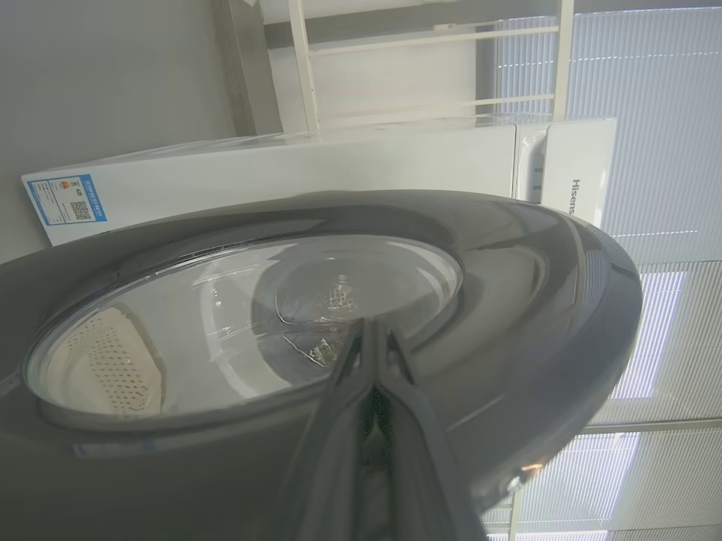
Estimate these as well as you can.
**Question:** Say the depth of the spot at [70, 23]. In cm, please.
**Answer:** 58.3

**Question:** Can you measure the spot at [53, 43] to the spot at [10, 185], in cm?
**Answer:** 24.3

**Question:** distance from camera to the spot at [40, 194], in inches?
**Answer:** 21.3

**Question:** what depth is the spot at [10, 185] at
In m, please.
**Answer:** 0.504

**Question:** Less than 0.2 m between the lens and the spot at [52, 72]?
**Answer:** no

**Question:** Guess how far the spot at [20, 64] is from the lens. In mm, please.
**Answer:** 513

